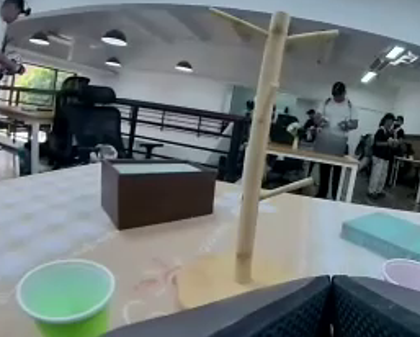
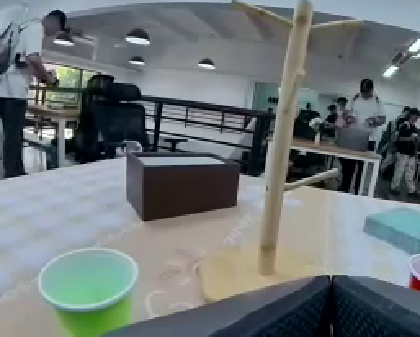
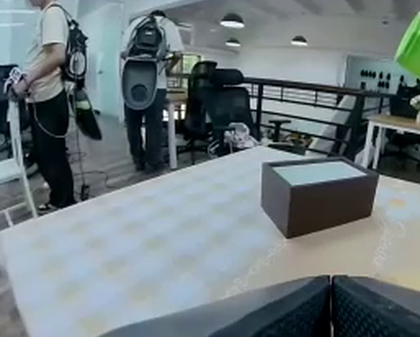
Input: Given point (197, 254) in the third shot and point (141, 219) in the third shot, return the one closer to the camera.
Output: point (197, 254) in the third shot
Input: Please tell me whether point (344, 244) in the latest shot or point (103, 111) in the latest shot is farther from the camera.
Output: point (103, 111) in the latest shot
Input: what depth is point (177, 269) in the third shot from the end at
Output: 35cm
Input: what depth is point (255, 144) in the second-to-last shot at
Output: 288cm
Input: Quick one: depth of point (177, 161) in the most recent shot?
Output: 298cm
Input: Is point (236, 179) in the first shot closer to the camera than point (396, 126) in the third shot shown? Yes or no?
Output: no
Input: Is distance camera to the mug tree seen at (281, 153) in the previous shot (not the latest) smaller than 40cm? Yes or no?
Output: yes
